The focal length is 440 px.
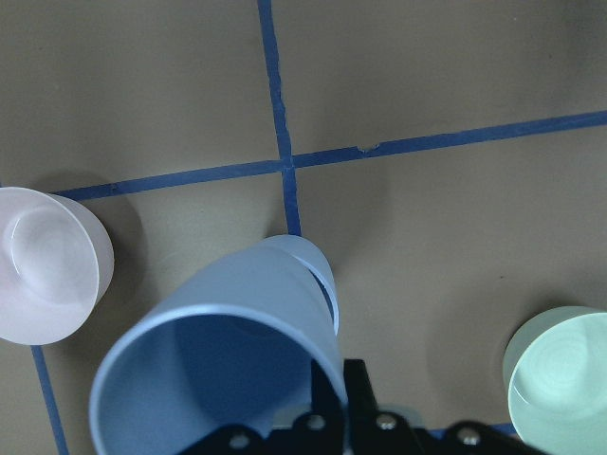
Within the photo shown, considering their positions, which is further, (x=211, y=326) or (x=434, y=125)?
(x=434, y=125)

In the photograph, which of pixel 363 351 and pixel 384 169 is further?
pixel 363 351

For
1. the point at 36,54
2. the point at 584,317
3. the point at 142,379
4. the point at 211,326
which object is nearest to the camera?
the point at 142,379

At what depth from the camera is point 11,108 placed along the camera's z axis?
334 mm

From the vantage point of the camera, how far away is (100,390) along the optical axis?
0.429ft

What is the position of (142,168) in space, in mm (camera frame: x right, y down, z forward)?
(-123, -46, 334)

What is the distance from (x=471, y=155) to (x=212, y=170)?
18.8 centimetres

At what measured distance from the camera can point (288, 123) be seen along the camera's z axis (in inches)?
12.57

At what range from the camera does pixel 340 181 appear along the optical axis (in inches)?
12.74

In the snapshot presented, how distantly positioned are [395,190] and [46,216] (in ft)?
0.883

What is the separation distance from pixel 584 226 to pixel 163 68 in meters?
0.324

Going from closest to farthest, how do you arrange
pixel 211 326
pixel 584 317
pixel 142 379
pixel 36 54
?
pixel 142 379
pixel 211 326
pixel 584 317
pixel 36 54

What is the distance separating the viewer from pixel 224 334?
8.63 inches

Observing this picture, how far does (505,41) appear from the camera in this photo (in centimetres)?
29.8

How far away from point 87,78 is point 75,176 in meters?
0.075

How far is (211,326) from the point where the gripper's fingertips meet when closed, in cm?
8.0

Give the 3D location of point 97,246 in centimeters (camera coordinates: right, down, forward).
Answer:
(-14.4, 1.2, 30.6)

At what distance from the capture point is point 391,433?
0.109m

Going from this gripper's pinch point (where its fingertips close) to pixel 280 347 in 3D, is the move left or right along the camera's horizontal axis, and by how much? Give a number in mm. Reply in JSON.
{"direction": "left", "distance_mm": 24}

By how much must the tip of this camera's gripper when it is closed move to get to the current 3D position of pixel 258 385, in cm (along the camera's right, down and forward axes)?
(-3.3, 1.2, 3.6)

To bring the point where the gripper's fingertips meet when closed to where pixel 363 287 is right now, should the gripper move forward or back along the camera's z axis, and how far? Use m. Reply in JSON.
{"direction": "forward", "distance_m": 0.176}

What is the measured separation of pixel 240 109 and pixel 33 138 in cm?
16.3

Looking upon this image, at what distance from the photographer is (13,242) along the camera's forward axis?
1.152ft

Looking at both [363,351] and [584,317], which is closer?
[584,317]

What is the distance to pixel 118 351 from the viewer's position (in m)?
0.126

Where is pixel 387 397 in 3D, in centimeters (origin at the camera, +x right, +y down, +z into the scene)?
(6.6, 13.4, 35.1)

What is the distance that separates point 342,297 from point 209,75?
19.2 cm
